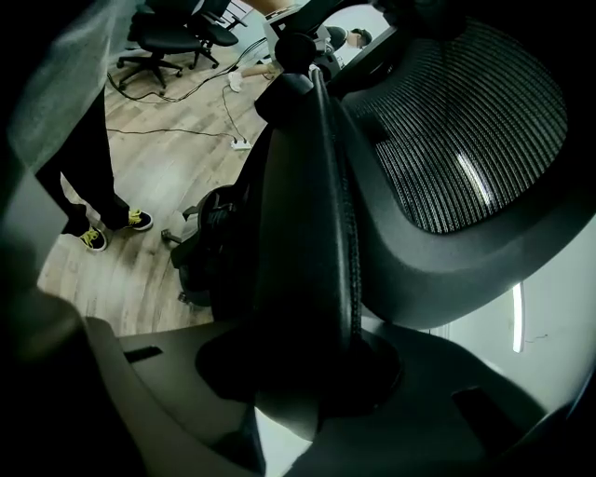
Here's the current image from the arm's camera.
Seen from the camera, point (x=199, y=185) lies at a depth of 907 mm.
Relative to the camera, point (x=230, y=141) is deeper than point (x=178, y=308) by 477 mm.
The depth at point (x=205, y=149) is 942 mm.
